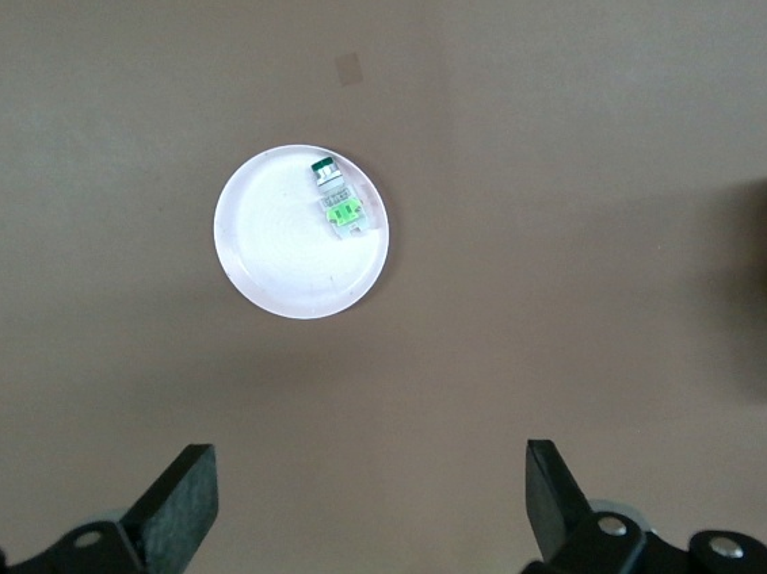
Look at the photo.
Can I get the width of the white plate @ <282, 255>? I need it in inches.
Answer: About 7.3 inches across.
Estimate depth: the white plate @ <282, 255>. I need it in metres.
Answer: 0.570 metres, roughly.
